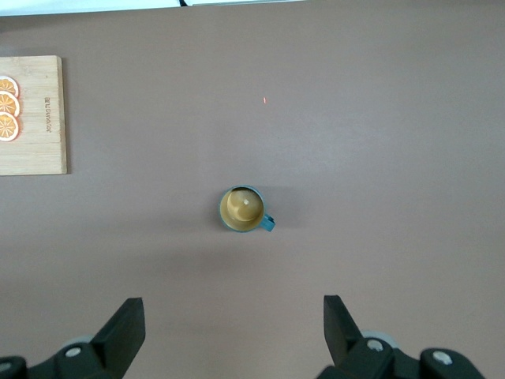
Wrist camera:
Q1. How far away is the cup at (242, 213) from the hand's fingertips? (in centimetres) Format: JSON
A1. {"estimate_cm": 44}

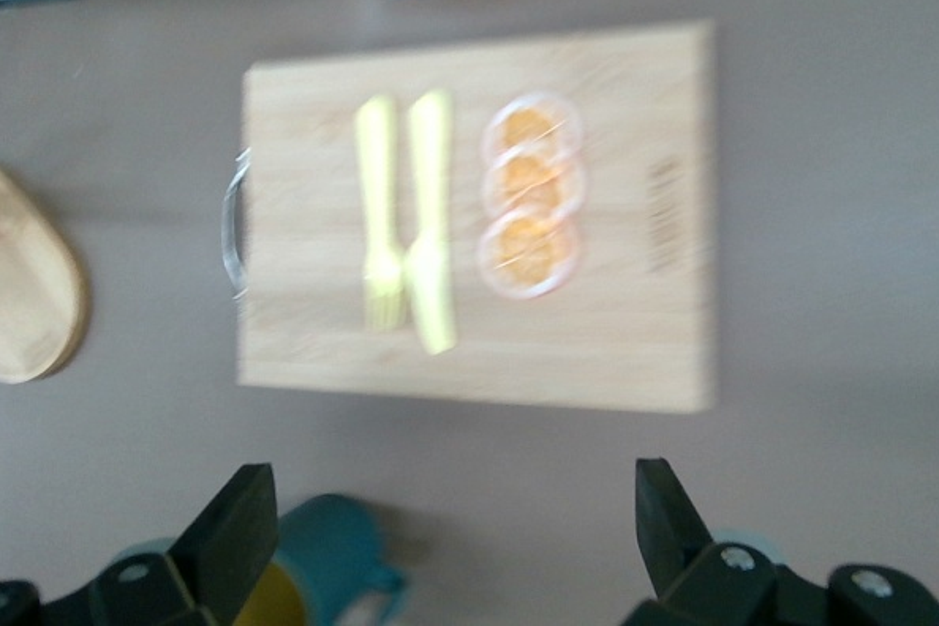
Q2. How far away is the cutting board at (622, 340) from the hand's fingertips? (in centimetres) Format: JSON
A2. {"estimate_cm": 23}

